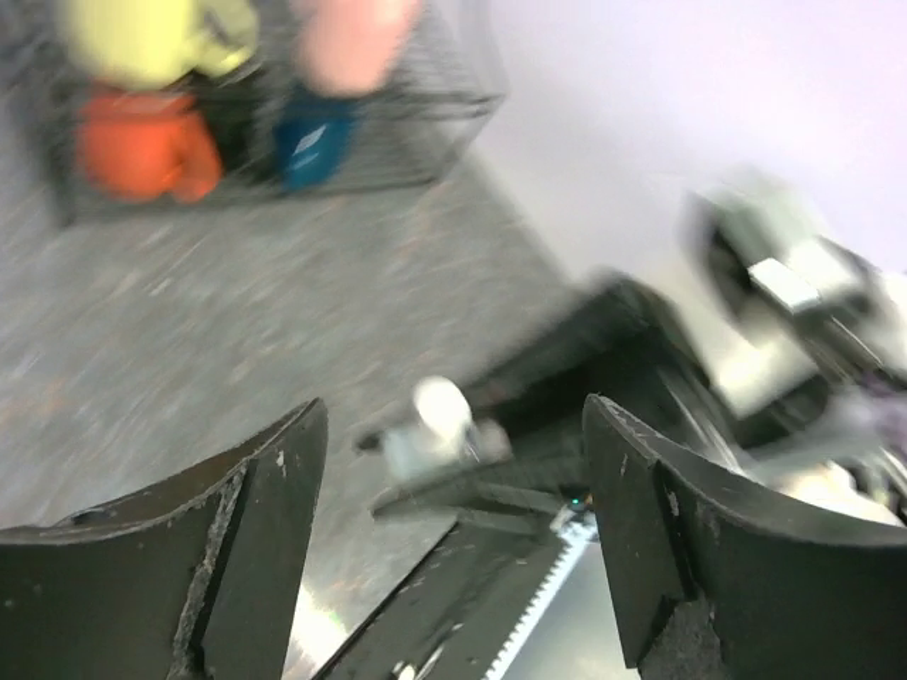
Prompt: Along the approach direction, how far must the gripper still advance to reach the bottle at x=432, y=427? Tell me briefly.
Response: I'd say 16 millimeters.

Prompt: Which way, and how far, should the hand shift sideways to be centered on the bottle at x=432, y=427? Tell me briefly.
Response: My estimate is 8 millimeters left.

